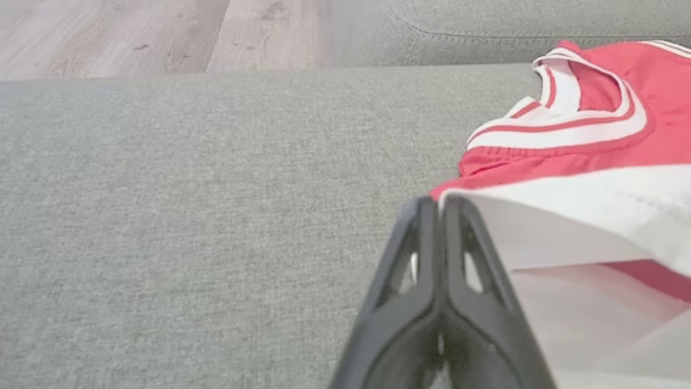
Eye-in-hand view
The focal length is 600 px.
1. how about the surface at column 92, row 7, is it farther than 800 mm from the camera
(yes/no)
Yes
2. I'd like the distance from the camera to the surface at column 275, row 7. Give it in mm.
The camera is 1513 mm from the surface at column 275, row 7.
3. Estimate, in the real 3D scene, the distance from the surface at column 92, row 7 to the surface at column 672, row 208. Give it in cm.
roughly 160.1 cm
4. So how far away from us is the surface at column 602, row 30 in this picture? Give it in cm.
It's roughly 52.9 cm from the lens.
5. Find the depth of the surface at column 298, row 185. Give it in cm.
Looks like 25.1 cm.
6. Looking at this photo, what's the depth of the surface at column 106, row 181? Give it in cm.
I'd say 26.0 cm.
